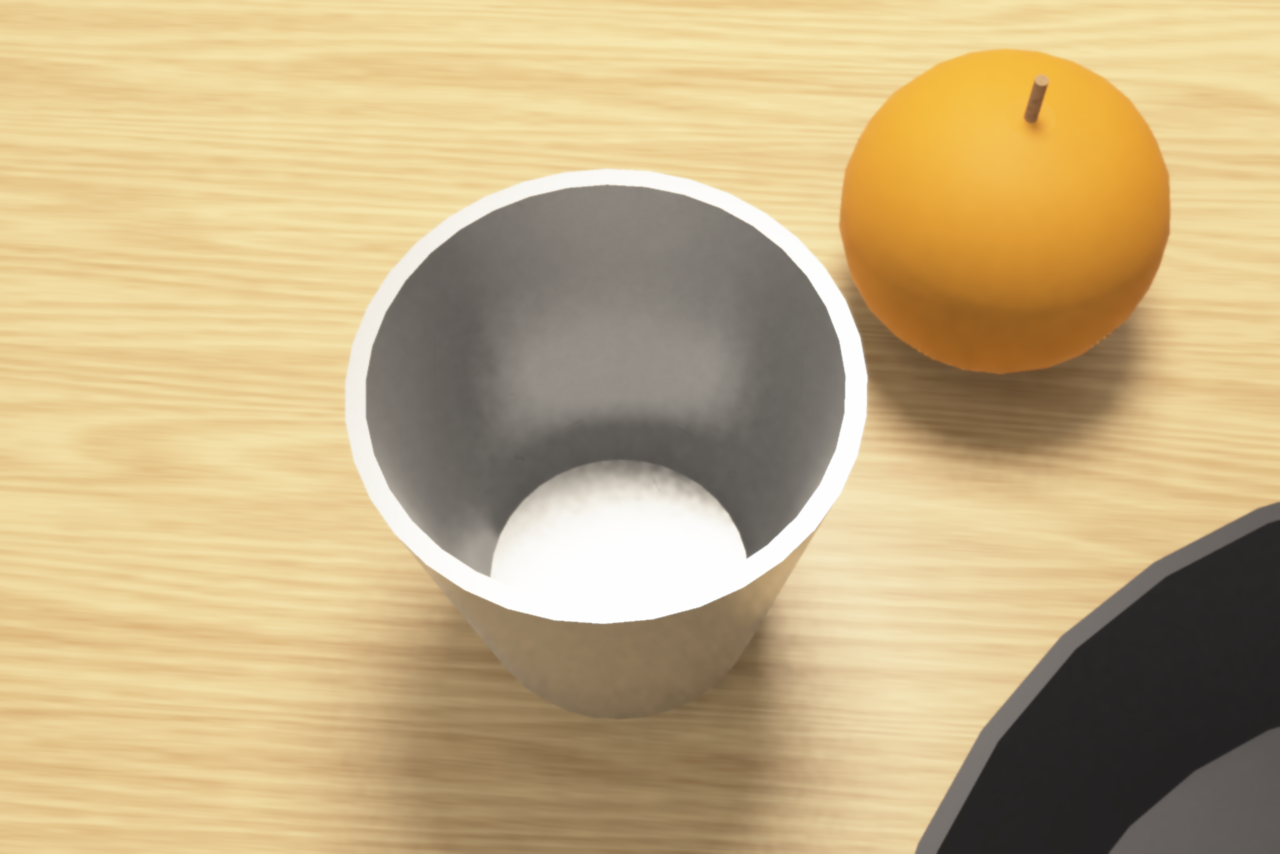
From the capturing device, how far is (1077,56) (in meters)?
0.375

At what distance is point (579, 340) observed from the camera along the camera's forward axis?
293 mm

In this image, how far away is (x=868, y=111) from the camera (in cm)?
36.8

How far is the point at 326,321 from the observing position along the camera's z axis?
34.4 cm

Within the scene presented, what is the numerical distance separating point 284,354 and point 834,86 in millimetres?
138

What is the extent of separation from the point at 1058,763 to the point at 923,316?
0.086m

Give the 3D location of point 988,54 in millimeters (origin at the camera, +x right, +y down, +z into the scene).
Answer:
(66, -70, 307)

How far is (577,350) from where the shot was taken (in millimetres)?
295

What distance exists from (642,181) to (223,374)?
118 millimetres

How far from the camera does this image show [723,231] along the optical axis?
10.39 inches

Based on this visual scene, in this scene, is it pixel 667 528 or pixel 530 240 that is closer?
pixel 530 240

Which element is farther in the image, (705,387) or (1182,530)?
(1182,530)

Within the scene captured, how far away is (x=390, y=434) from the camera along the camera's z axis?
255 mm

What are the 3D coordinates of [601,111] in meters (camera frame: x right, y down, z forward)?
(-0.009, -0.071, 0.369)

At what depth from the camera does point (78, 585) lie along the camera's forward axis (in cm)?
31.6

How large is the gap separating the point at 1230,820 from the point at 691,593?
122 mm

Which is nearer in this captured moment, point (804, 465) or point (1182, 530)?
point (804, 465)
